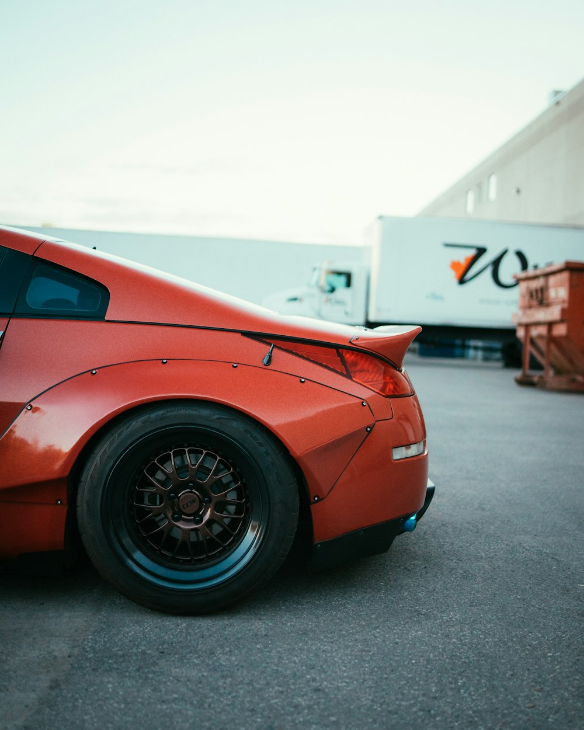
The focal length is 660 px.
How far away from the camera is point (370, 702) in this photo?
1.87 m

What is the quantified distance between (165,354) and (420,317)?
17.3 metres

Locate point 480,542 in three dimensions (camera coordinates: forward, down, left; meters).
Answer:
(3.37, 0.91, -0.97)

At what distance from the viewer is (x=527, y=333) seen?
42.4 feet

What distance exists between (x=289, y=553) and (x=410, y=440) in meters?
0.89

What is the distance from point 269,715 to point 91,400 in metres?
1.18

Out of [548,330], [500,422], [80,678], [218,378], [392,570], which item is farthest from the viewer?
[548,330]

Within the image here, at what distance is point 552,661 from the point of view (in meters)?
2.14

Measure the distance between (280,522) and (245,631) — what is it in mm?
387

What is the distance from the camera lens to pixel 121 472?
7.58ft

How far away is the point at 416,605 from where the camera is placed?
8.38 feet

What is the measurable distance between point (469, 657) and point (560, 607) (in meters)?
0.64

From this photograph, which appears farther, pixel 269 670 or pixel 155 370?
pixel 155 370

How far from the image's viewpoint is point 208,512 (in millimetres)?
2373

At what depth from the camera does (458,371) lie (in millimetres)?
17250

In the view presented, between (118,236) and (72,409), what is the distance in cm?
2444

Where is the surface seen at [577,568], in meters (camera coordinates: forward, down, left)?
(3.02, 0.93, -1.31)

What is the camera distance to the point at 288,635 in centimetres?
227

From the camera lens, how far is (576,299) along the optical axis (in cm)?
1122

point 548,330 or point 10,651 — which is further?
point 548,330

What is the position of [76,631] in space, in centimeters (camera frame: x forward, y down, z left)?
(225, 91, 74)

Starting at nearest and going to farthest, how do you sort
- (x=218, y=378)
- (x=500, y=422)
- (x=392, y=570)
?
(x=218, y=378) → (x=392, y=570) → (x=500, y=422)

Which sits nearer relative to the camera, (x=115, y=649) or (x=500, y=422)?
(x=115, y=649)
